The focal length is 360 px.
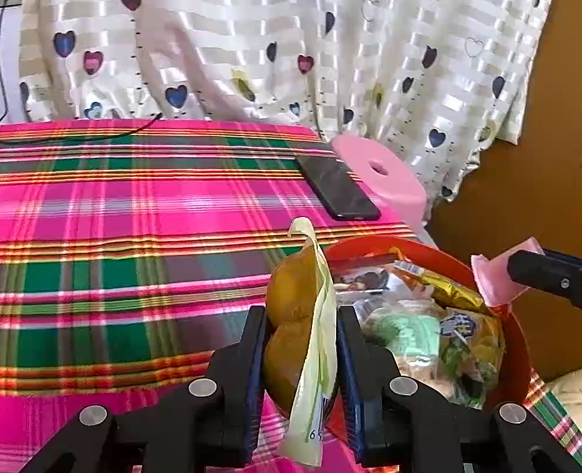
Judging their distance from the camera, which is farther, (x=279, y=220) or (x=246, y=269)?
(x=279, y=220)

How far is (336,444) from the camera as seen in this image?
22.7 centimetres

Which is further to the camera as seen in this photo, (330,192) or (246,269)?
(330,192)

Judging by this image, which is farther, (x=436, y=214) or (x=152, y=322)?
(x=436, y=214)

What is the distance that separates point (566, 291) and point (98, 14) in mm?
745

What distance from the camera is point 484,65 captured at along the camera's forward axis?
0.762m

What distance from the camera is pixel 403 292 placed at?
0.273m

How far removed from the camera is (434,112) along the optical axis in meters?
0.868

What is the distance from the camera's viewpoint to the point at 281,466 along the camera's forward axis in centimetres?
20.8

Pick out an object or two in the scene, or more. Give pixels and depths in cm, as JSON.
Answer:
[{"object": "red bowl", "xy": [515, 349], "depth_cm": 28.0}, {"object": "pink packet", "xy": [494, 278], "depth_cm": 19.1}, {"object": "black phone", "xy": [338, 187], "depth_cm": 52.0}, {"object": "plaid tablecloth", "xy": [65, 243], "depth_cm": 31.0}]

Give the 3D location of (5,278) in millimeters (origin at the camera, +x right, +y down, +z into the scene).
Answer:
(-259, 40, 253)

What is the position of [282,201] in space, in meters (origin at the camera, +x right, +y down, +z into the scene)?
(-0.011, -0.044, 0.467)

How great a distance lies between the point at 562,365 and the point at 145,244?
1.079m

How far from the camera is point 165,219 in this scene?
1.248ft

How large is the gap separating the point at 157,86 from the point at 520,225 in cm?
99.8

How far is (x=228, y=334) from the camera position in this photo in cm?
28.6

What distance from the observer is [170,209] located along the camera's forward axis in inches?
15.65

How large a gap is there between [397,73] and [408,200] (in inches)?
12.64
